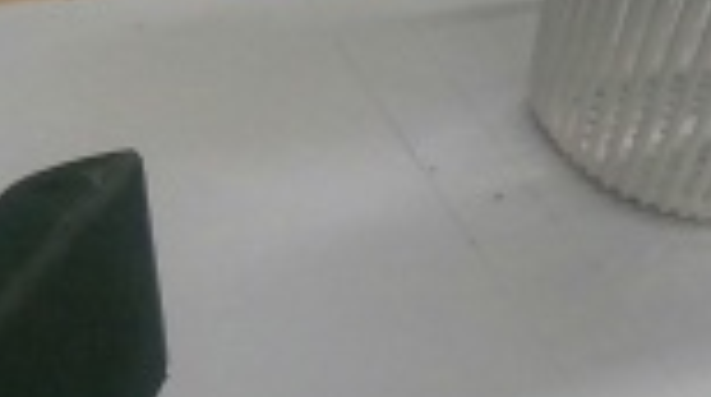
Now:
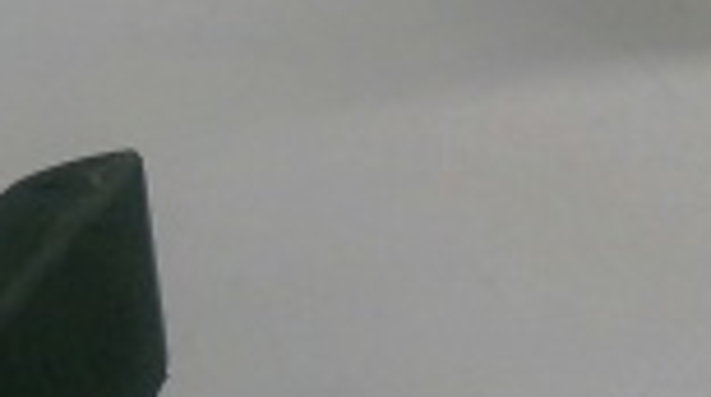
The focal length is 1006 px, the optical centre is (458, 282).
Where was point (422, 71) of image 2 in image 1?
out of view
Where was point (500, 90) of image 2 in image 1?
out of view
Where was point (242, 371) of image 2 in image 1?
out of view
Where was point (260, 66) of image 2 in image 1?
out of view
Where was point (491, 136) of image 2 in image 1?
out of view
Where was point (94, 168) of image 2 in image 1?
on the gripper
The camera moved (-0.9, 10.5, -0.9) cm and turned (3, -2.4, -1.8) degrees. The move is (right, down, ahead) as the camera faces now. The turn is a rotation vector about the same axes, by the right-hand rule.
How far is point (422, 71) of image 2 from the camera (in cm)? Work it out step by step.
Same point in image 1: out of view, so can't triangulate
Depth ≈ 25.7 cm
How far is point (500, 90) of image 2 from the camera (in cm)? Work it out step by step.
Same point in image 1: out of view, so can't triangulate
Depth ≈ 25.6 cm
